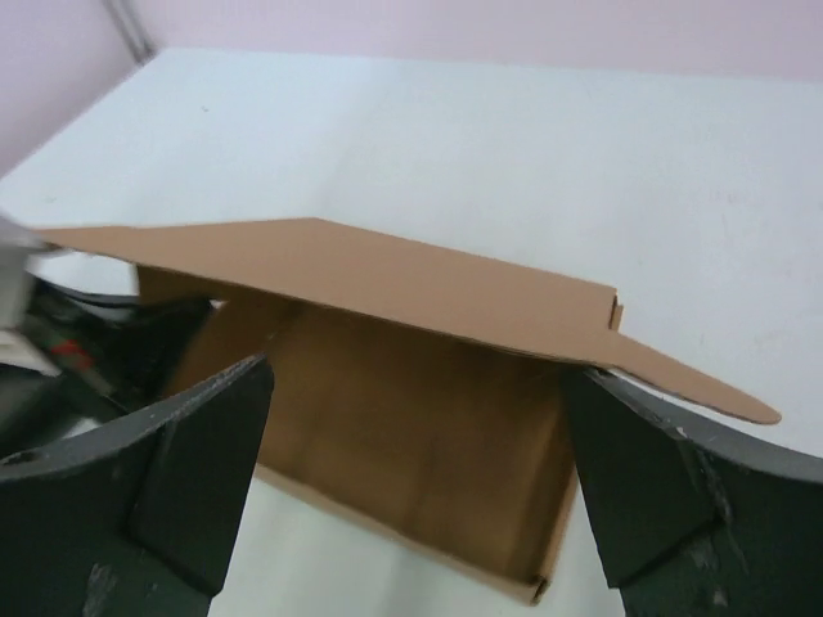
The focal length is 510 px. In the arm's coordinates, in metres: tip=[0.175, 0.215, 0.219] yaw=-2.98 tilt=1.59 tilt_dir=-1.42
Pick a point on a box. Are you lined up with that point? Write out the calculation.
Box: at (418, 354)
Where the gripper would land if lowered straight down: (457, 550)
Gap right in the image ~ -0.021 m
Gap up in the image ~ 0.139 m
Image right, in the arm's axes = (cos(yaw), sin(yaw)) = (cos(-2.98), sin(-2.98)) = (-0.987, -0.161)
Image up, in the arm's axes = (-sin(yaw), cos(yaw)) = (0.161, -0.987)
Move = gap right * image right + gap up * image up = -0.021 * (-0.987, -0.161) + 0.139 * (0.161, -0.987) = (0.043, -0.134) m
New position = tip + move = (0.175, 0.215) + (0.043, -0.134) = (0.218, 0.081) m
Length of the move = sqrt(0.043**2 + (-0.134)**2) = 0.141 m
Lined up (within 0.02 m)? 0.141 >= 0.02, so no
